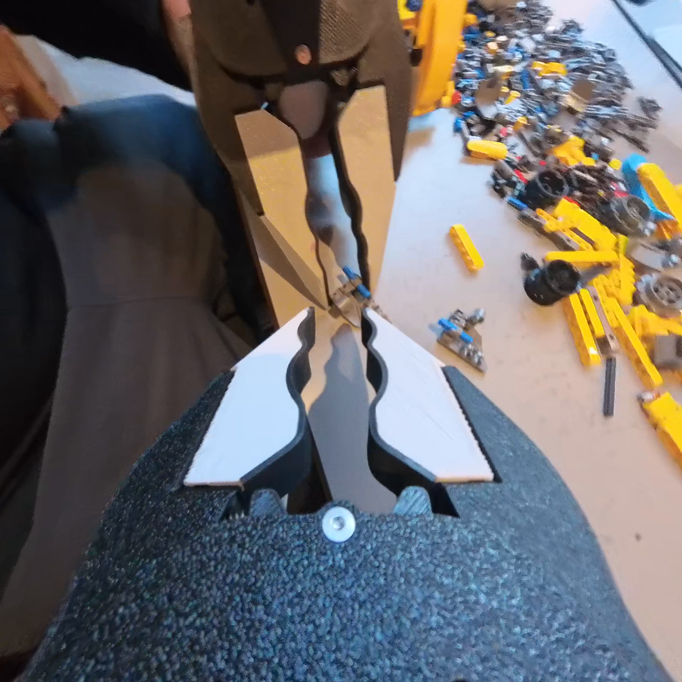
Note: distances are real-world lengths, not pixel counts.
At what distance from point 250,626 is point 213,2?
0.588 feet

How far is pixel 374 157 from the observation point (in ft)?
0.462

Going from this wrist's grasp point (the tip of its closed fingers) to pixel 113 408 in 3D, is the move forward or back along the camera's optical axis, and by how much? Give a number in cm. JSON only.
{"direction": "forward", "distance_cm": 5.7}

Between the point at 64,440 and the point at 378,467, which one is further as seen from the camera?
the point at 64,440

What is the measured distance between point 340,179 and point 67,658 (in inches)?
6.88

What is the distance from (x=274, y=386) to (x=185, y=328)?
0.202m

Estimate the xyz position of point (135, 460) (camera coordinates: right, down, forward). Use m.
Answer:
(-0.147, 0.085, 0.204)

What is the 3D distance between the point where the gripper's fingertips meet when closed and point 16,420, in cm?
22.3

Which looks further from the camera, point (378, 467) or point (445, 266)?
point (445, 266)

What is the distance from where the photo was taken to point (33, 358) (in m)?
0.197

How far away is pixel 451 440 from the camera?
7.2cm

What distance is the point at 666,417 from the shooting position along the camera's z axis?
7.88 inches

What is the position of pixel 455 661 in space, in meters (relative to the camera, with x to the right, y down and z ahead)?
(0.015, 0.042, 0.038)

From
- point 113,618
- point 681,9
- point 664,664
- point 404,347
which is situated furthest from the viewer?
point 681,9

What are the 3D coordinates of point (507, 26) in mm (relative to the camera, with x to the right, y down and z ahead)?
(186, -352, 320)

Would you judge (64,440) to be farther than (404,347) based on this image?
Yes

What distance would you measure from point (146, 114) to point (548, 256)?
15.92 inches

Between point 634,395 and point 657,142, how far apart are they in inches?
12.68

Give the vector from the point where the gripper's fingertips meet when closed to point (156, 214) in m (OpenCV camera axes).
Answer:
(-0.173, -0.105, 0.116)

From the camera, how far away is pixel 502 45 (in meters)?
0.304

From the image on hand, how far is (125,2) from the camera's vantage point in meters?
0.172

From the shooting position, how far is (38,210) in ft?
0.789

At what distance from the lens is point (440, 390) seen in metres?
0.087

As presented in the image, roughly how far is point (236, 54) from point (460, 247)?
6.86 inches

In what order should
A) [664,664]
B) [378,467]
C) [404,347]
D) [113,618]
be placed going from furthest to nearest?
[664,664] → [404,347] → [378,467] → [113,618]

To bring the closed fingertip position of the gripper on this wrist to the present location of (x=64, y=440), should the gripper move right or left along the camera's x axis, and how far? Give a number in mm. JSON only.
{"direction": "left", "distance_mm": 188}

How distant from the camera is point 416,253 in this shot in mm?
212
